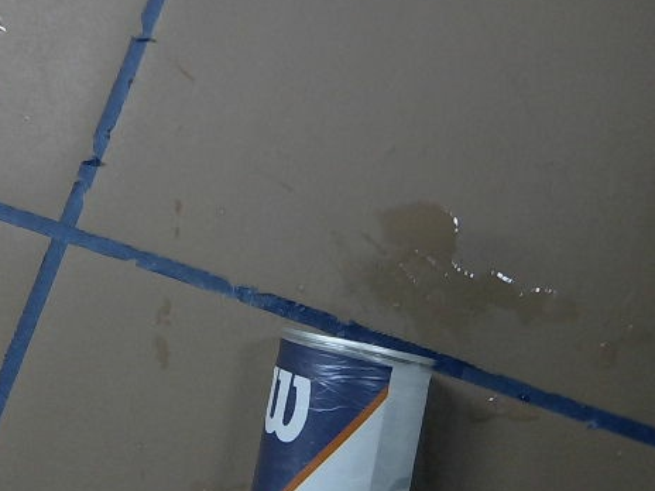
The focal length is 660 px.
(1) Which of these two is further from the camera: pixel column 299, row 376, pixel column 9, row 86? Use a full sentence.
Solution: Of the pair pixel column 299, row 376 and pixel column 9, row 86, the one farther out is pixel column 9, row 86.
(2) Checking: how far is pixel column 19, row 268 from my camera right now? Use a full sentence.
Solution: The camera is separated from pixel column 19, row 268 by 0.365 m.
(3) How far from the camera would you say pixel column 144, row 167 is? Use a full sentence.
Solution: Looking through the camera, pixel column 144, row 167 is about 0.376 m away.
